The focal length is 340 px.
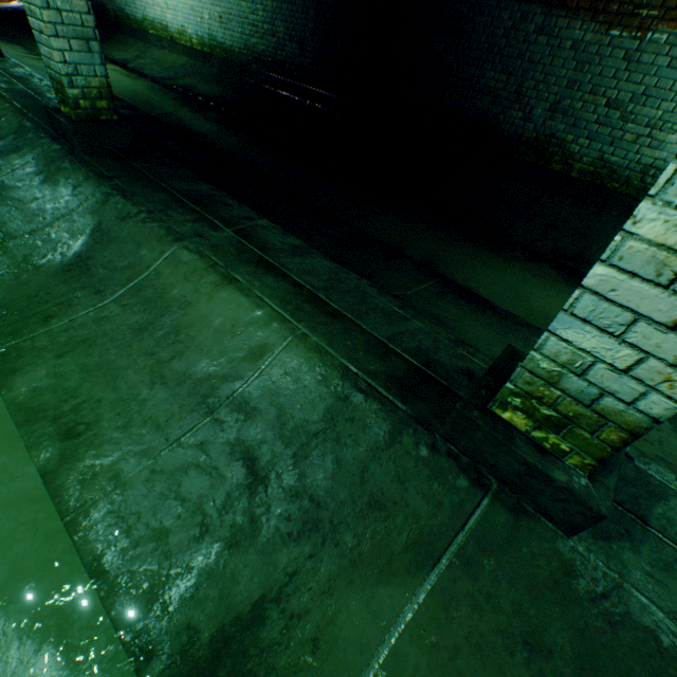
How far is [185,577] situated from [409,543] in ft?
3.02

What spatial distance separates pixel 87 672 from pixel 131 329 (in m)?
1.65

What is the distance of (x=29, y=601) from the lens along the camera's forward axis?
134 cm

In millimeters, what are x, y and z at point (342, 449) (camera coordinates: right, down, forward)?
(18, 538, 1646)

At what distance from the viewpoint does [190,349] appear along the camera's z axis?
2.06m

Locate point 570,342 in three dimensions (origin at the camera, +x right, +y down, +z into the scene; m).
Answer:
(0.78, 0.01, 1.14)

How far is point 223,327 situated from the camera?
210 centimetres

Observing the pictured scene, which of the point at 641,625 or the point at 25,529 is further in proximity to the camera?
the point at 25,529

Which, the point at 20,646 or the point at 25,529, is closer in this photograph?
the point at 20,646

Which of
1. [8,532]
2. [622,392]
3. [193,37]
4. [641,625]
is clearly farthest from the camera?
[193,37]

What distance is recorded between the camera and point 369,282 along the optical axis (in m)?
2.52

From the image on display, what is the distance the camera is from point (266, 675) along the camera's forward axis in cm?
119

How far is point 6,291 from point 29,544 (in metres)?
1.79

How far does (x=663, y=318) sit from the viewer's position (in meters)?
0.94

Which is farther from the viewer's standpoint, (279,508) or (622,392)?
(279,508)

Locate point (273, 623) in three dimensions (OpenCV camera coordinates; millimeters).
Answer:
(-248, 1086, 1289)

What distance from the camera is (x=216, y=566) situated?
1396mm

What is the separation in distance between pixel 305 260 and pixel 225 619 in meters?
2.12

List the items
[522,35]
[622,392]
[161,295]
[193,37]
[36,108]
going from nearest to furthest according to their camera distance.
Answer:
[622,392] → [161,295] → [36,108] → [522,35] → [193,37]

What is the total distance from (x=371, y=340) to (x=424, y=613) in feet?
4.23

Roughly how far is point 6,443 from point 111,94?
3605 millimetres

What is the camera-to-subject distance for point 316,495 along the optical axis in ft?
5.12

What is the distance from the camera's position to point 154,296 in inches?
91.3
